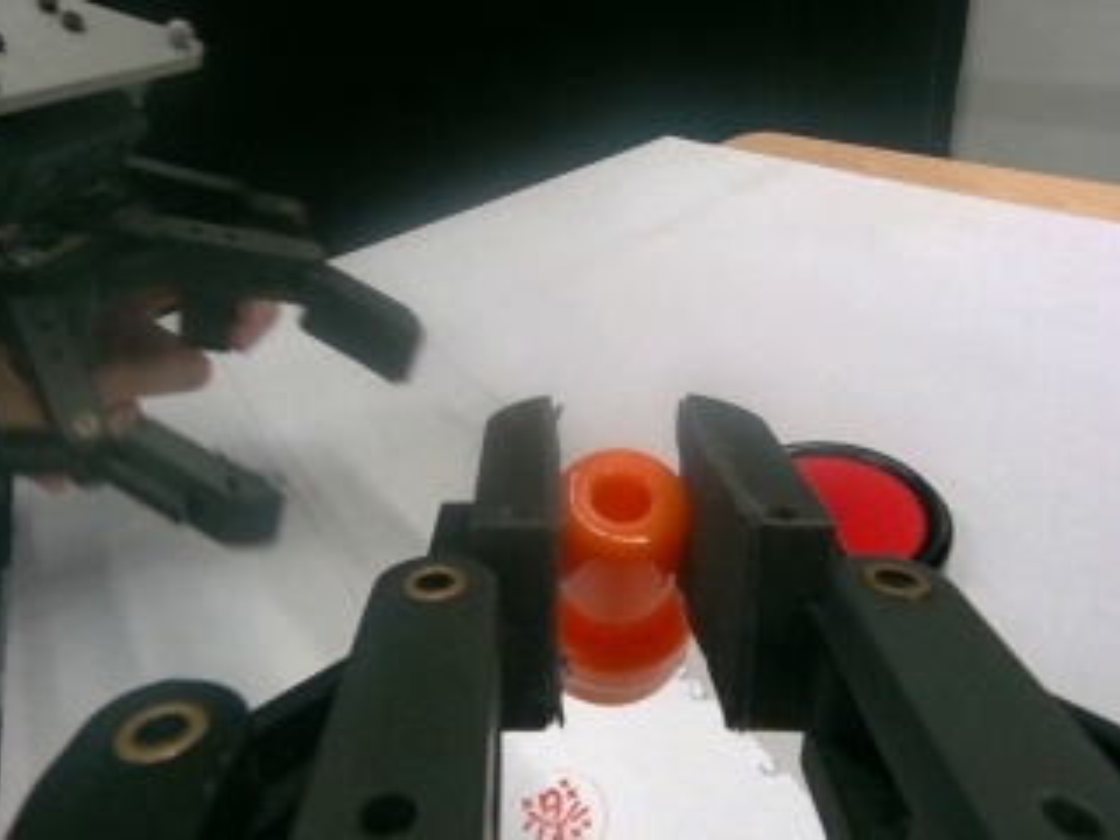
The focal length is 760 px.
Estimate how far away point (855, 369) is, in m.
0.305
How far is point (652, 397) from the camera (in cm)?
31.6
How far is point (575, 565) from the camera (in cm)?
9.1
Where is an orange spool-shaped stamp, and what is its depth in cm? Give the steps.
Position in the image: (628, 516)
Opposite edges: (624, 449), (624, 701)
Apparent span = 701 − 449 = 252 px
True span ≈ 3.3 cm
Depth = focal length × true span ÷ apparent span = 760 × 3.3 ÷ 252 = 10.0 cm
